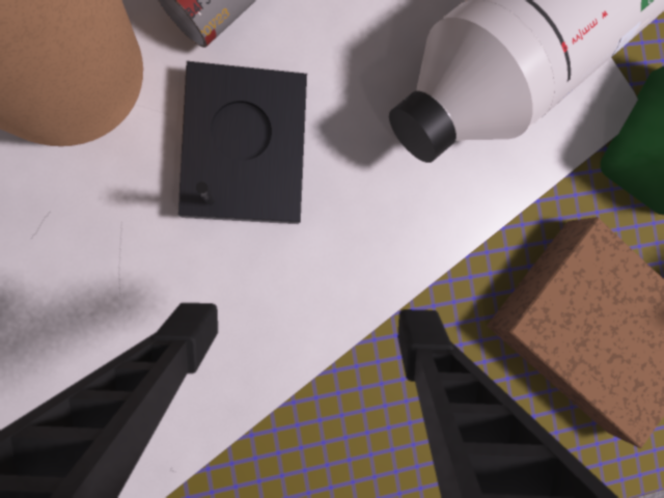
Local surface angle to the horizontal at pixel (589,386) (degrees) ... 0
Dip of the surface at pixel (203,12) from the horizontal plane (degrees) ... 41
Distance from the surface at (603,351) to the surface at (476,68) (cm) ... 15.2
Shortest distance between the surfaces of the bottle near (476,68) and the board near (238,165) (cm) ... 4.0
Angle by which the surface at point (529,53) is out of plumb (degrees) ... 82
